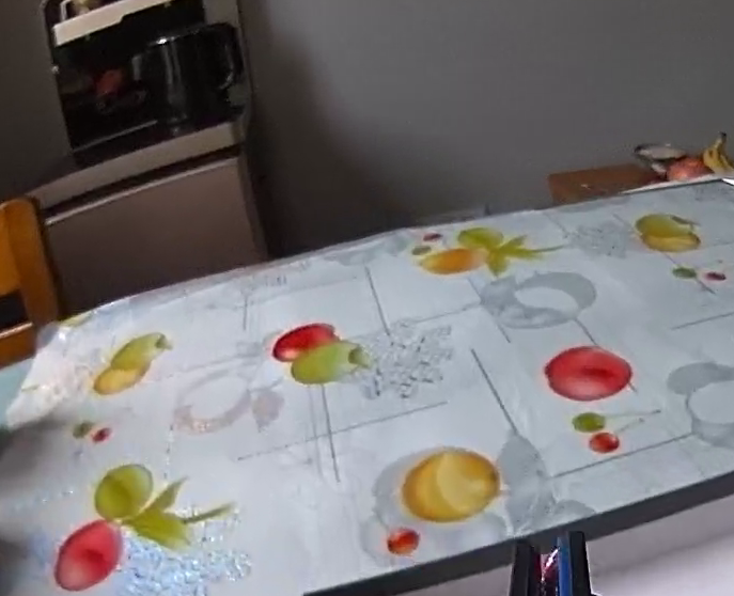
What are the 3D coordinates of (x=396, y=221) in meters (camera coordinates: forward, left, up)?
(1.516, -0.065, 0.175)

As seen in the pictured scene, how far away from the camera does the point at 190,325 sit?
1.885ft

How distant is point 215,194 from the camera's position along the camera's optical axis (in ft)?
3.533

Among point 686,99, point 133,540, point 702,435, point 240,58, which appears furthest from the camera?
point 686,99

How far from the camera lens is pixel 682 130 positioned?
1.475 meters

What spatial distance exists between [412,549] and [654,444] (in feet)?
0.472

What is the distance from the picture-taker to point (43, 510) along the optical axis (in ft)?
1.299

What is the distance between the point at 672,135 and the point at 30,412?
1.502 m

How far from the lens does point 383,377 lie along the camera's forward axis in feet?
1.441

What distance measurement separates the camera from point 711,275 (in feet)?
1.557

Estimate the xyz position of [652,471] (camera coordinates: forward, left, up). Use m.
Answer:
(0.309, -0.146, -0.089)

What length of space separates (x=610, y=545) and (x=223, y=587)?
19.3 cm

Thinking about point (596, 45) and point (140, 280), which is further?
point (596, 45)

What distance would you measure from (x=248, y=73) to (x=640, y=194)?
37.84 inches

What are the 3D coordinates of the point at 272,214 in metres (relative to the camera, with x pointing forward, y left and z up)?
(1.452, 0.213, 0.187)

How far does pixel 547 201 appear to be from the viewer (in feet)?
4.997

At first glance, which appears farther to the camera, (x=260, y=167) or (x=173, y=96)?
(x=260, y=167)

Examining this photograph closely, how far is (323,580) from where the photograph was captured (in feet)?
0.983

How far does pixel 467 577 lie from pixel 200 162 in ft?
3.113

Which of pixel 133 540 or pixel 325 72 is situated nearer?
pixel 133 540

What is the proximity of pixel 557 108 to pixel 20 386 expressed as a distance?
49.57 inches

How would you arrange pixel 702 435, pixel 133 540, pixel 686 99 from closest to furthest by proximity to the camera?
1. pixel 702 435
2. pixel 133 540
3. pixel 686 99

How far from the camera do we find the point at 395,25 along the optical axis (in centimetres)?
132.8
